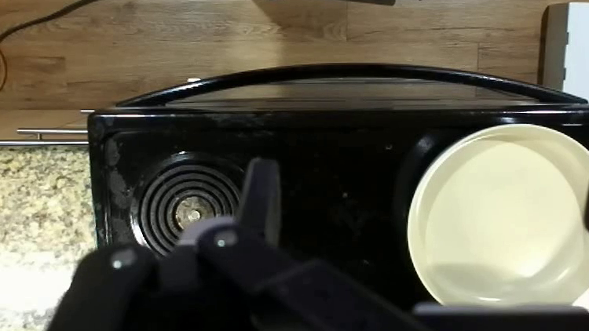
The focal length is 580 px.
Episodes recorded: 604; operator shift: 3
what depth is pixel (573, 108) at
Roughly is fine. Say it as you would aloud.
eighty-three centimetres

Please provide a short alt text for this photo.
A pale round vessel rests on a dark cooking appliance beside a speckled countertop, viewed from above.

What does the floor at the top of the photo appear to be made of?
Wood or wood-look planks

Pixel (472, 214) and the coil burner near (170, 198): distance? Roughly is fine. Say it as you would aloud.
forty-five centimetres

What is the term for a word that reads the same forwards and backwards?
Such a word is called a palindrome.

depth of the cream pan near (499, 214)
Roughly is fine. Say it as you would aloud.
eighty-six centimetres

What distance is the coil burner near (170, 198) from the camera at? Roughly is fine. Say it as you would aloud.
eighty-seven centimetres

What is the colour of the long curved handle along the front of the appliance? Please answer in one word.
Black

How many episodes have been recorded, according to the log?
The log states that 604 episodes have been recorded.

